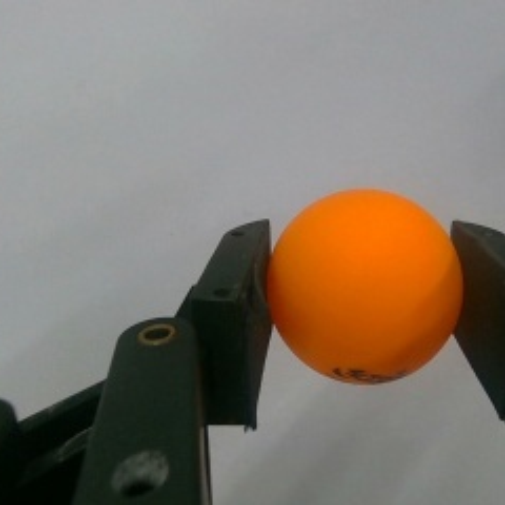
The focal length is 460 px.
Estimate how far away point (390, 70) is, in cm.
28.6
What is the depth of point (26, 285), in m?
0.180
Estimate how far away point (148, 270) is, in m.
0.191
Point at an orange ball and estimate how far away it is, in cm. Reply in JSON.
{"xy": [365, 272], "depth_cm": 8.2}
